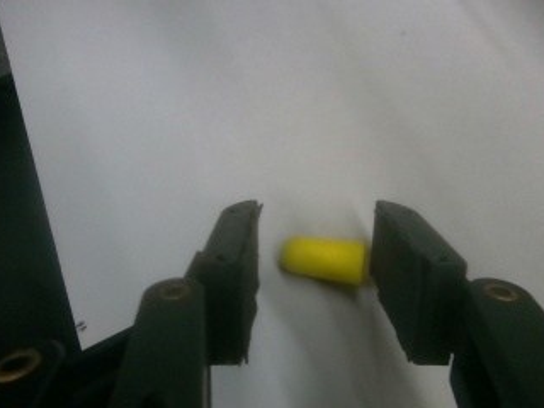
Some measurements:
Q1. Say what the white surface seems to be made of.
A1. Apparently paper

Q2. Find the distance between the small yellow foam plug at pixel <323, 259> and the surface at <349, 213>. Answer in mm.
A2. 23 mm.

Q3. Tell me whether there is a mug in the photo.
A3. No, there's no mug.

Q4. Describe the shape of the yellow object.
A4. It is a short cylinder with one rounded end and one flatter end.

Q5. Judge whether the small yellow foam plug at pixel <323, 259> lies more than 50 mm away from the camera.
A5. Yes.

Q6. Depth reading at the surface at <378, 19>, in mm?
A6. 142 mm.

